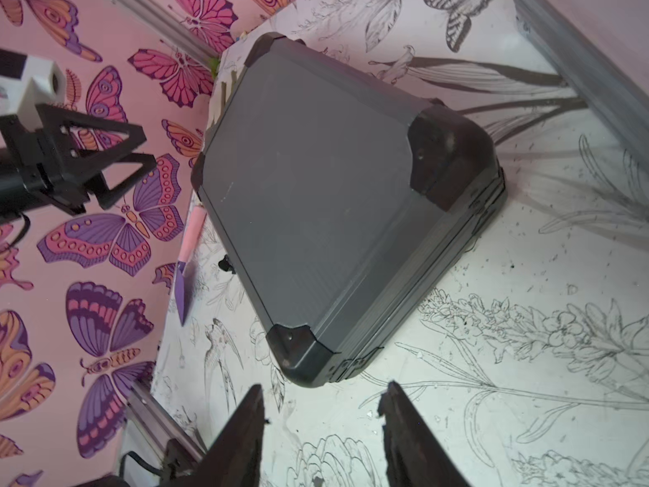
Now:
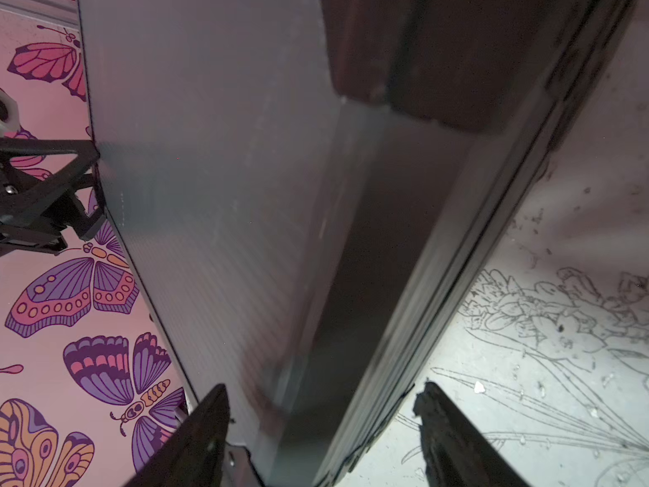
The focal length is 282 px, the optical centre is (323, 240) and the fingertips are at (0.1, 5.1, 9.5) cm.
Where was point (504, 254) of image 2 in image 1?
[447, 282]
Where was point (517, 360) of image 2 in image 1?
[442, 339]
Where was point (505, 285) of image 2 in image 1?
[445, 298]
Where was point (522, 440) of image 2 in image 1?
[435, 385]
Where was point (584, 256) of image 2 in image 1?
[480, 289]
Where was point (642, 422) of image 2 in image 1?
[490, 371]
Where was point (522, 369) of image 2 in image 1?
[443, 344]
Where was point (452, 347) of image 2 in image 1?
[410, 330]
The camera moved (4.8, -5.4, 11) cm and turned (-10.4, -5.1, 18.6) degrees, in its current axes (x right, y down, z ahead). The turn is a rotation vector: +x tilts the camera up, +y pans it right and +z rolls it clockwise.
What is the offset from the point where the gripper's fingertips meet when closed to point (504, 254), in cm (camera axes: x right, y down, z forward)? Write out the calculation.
In image 1: (447, 282)
Lens distortion: small
Without the rotation = (447, 282) rotated by (10.4, 5.1, -18.6) degrees = (477, 184)
Disparity in y = 184 − 254 = -70 px
Pixels from centre = 184 − 240 = -56 px
Depth = (focal length × move down − pixels from centre × move ahead) ÷ disparity = (282 × (-5.4) − (-56) × 11) ÷ (-70) = (-1522.8 − (-616)) ÷ (-70) = -906.8 ÷ (-70) = 13.0 cm
Right of the camera = (x − centre x) × depth ÷ focal length = (504 − 323) × 13.0 ÷ 282 = 8.3 cm
Down from the camera = (y − centre y) × depth ÷ focal length = (254 − 240) × 13.0 ÷ 282 = 0.6 cm
From the fingertips = (right, down, depth) − fingertips = (8.3, 0.6, 13.0) − (0.1, 5.1, 9.5) = (8.2, -4.5, 3.5) cm
Between the fingers? no
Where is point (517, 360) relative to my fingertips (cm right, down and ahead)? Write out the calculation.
In image 1: (442, 339)
Lens distortion: small
Without the rotation = (442, 339) rotated by (10.4, 5.1, -18.6) degrees = (486, 242)
Disparity in y = 242 − 360 = -118 px
Pixels from centre = 242 − 240 = 2 px
Depth = (focal length × move down − pixels from centre × move ahead) ÷ disparity = (282 × (-5.4) − 2 × 11) ÷ (-118) = (-1522.8 − 22) ÷ (-118) = -1544.8 ÷ (-118) = 13.1 cm
Right of the camera ≈ 9.1 cm
Down from the camera ≈ 5.2 cm
From the fingertips = (right, down, depth) − fingertips = (9.1, 5.2, 13.1) − (0.1, 5.1, 9.5) = (9.0, 0.1, 3.6) cm
Between the fingers? no
